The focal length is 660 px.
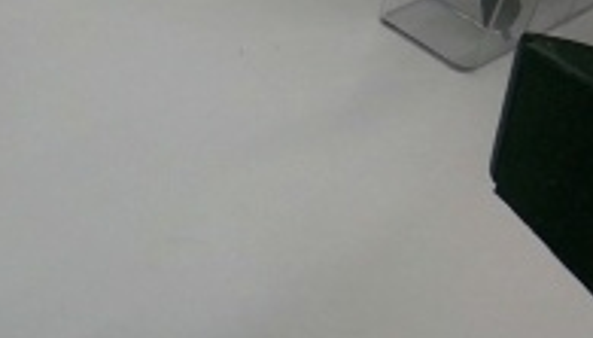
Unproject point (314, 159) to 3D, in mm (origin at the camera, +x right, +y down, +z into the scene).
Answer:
(7, -4, 287)

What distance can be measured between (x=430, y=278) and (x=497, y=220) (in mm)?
42

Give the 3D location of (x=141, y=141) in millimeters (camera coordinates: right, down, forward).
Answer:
(-67, -12, 281)

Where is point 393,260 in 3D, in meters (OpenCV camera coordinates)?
(0.034, 0.032, 0.256)

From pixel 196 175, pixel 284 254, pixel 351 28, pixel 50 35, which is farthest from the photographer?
pixel 351 28

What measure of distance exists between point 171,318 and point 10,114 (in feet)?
0.414

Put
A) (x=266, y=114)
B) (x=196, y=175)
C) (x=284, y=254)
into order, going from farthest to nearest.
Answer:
(x=266, y=114)
(x=196, y=175)
(x=284, y=254)

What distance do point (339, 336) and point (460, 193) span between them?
8.7 centimetres

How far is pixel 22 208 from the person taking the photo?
247mm

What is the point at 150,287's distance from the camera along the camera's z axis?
9.14 inches

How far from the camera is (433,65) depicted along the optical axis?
1.122ft

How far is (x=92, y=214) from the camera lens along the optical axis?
0.250 m

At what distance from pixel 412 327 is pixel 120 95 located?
15.8cm

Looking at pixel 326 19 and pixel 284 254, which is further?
pixel 326 19

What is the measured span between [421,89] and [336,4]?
79 mm

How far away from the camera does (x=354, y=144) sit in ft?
0.970

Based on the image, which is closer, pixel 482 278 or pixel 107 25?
pixel 482 278

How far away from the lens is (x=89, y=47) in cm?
32.1

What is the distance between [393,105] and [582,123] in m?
0.229

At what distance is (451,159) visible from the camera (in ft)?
0.976

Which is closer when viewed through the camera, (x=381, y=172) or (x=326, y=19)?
(x=381, y=172)

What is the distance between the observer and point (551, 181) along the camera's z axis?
0.097m

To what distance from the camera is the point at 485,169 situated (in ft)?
0.972
